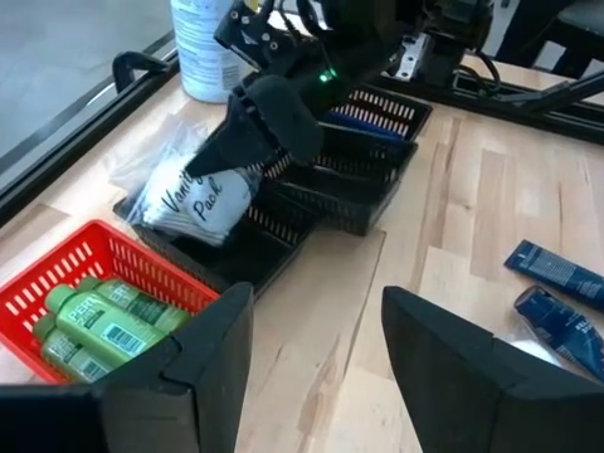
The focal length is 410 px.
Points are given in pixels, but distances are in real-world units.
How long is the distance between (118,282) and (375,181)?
0.935 ft

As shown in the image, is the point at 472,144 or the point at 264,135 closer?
the point at 264,135

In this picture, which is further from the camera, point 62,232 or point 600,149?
point 600,149

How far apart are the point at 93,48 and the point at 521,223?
259.4cm

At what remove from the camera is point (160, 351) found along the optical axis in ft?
0.220

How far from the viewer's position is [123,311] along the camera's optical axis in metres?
0.295

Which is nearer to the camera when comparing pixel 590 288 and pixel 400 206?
pixel 590 288

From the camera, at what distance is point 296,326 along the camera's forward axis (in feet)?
1.159

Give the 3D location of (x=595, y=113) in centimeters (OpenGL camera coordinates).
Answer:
(41.2, 15.8, -59.0)

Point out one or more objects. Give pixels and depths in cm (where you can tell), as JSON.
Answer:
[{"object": "black slotted basket", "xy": [344, 193]}, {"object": "white crinkly pouch", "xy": [199, 198], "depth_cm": 35.8}]

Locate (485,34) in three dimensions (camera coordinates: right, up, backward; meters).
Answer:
(0.240, 0.252, -0.546)

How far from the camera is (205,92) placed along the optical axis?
54.7 cm

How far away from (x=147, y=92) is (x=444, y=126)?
1.356ft

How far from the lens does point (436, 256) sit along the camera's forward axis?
42.1 centimetres

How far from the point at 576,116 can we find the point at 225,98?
0.494 m

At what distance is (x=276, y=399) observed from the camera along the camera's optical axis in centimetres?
31.0

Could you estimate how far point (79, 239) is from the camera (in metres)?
0.326

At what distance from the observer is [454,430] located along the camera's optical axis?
0.236ft
